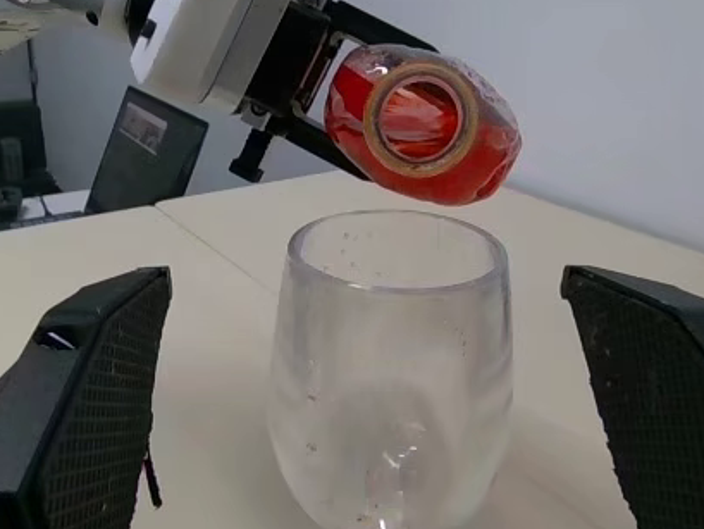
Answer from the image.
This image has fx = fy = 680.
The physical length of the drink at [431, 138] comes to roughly 6.6 cm.
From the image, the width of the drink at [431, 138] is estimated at 4.4 cm.
